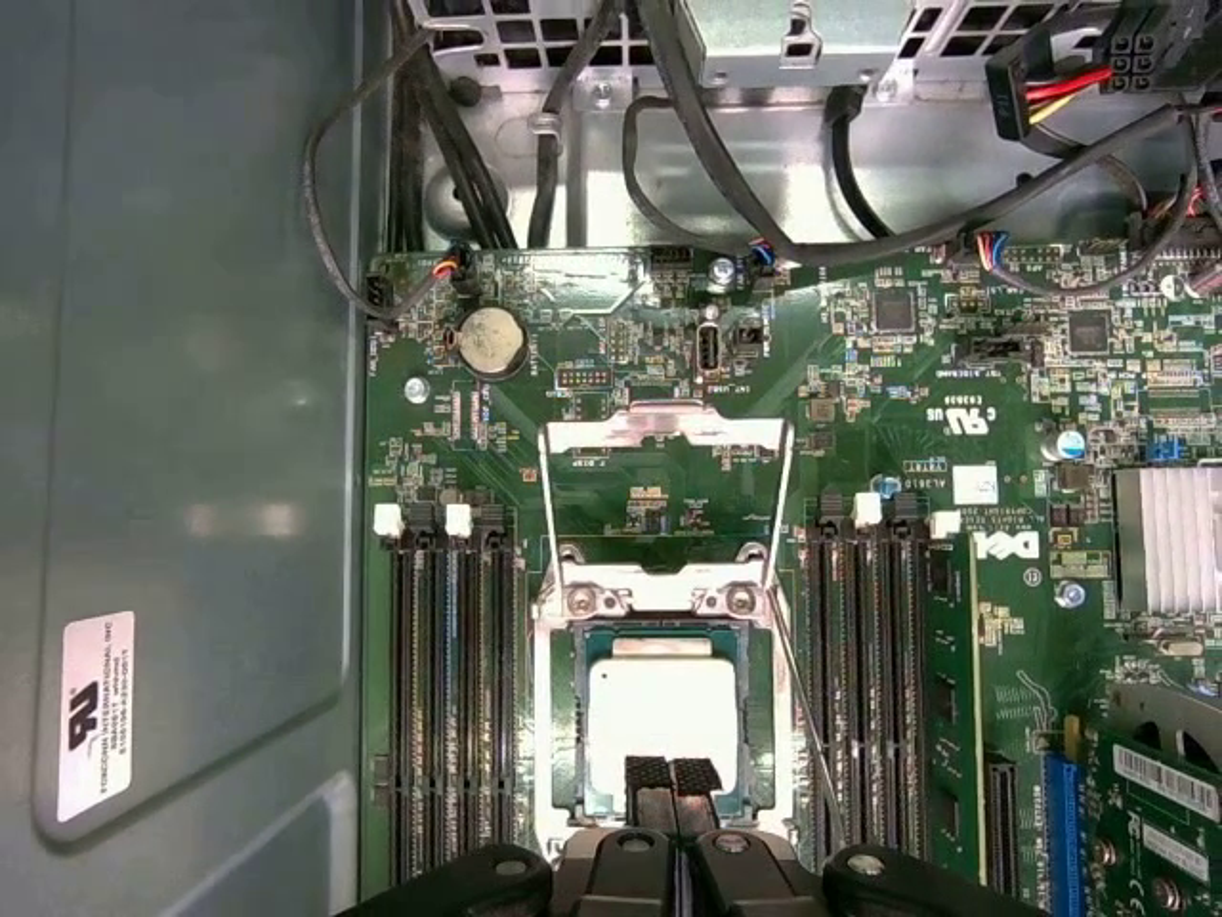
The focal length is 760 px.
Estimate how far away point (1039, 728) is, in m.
0.219
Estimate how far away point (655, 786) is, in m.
0.136
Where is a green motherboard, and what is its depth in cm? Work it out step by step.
Position in the image: (930, 425)
Endpoints: (365, 578), (1121, 584)
Apparent span = √((1121 − 365)² + (584 − 578)²) = 756 px
Real span ≈ 22.6 cm
Distance from the camera = focal length × real span / apparent span = 760 × 22.6 / 756 = 22.7 cm
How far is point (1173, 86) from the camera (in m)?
0.184
